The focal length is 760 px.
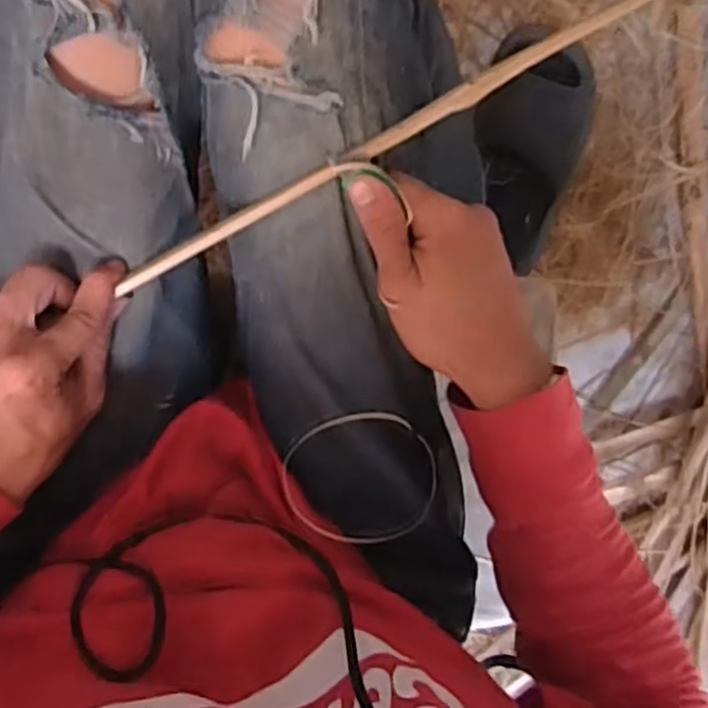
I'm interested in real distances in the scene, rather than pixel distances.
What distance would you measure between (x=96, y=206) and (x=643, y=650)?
391 millimetres

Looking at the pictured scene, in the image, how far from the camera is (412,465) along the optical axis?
18.38 inches

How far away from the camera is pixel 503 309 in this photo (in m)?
0.420

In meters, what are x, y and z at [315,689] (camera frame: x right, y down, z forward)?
(-0.020, 0.174, 0.388)

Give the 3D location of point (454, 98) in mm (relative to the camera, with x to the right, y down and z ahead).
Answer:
(53, -137, 414)

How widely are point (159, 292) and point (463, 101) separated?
0.206 meters

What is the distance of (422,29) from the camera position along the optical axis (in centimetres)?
46.8

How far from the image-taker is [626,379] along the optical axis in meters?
0.903

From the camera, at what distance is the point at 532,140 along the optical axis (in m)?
0.802

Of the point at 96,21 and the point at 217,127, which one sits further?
the point at 217,127

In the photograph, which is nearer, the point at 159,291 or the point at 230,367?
the point at 159,291

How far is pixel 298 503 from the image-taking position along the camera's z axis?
1.593 ft

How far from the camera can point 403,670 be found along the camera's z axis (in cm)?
38.2

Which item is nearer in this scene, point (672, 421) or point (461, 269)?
point (461, 269)

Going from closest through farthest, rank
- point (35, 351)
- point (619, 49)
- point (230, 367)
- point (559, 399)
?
point (35, 351) → point (559, 399) → point (230, 367) → point (619, 49)

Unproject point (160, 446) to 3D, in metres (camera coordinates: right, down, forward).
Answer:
(-0.126, 0.060, 0.485)

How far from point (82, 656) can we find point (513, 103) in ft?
2.133

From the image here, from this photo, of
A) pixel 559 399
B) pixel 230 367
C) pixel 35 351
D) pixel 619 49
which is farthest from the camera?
pixel 619 49

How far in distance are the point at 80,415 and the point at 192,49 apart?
0.703 ft

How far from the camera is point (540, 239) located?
86.0 cm

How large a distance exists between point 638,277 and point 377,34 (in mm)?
575

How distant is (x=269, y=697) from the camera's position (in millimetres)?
386

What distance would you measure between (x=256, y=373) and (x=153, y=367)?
2.71 inches
